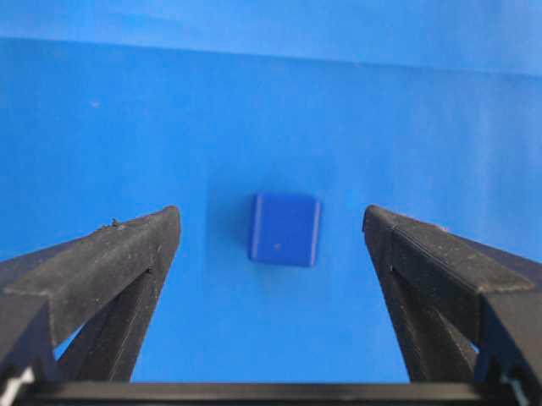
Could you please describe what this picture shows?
A small blue block sits on a bright blue surface, with the two dark fingers of a gripper reaching in from the bottom left and bottom right.
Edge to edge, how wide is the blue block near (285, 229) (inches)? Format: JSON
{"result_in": 1.6}
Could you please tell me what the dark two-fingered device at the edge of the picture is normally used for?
Gripping and picking up objects.
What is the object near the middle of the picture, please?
It is a small blue block.
